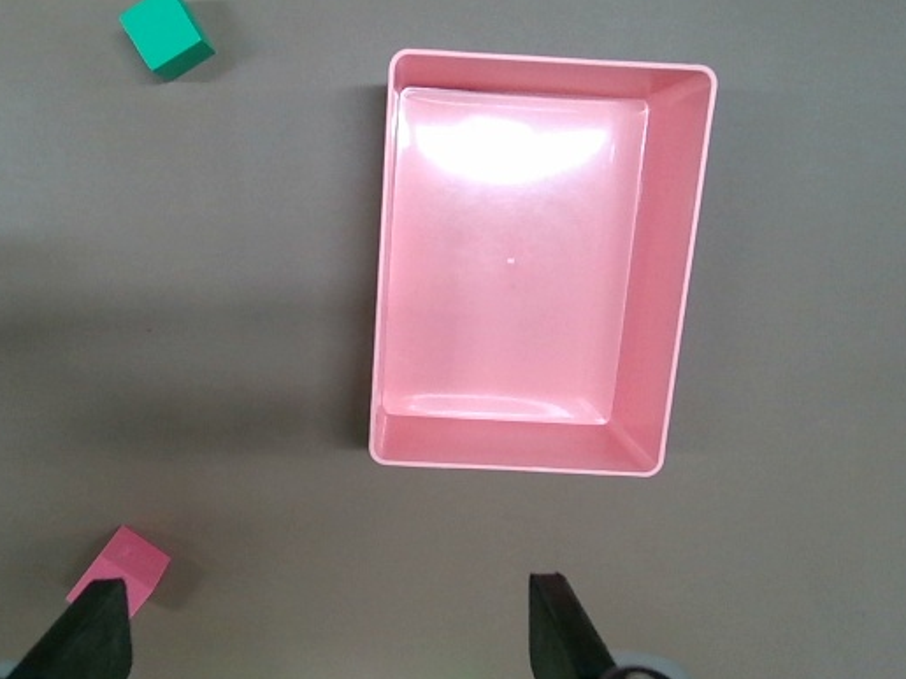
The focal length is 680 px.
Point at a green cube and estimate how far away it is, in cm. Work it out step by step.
Location: (162, 27)
Edge pixels: (139, 50), (193, 17)
Size in pixels = sqrt((193 - 139)^2 + (50 - 17)^2) = 63 px
Physical size ≈ 5.1 cm
Distance = focal length * physical size / size in pixels = 680 * 5.1 / 63 = 55.0 cm
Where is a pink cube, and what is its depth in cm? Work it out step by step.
Location: (130, 558)
Edge pixels: (95, 561), (146, 599)
Size in pixels = sqrt((146 - 95)^2 + (599 - 561)^2) = 64 px
Physical size ≈ 5.6 cm
Distance = focal length * physical size / size in pixels = 680 * 5.6 / 64 = 59.5 cm
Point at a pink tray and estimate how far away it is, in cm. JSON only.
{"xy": [543, 176], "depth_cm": 60.4}
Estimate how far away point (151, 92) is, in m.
0.593
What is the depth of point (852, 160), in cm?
60.0
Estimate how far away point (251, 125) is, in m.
0.599
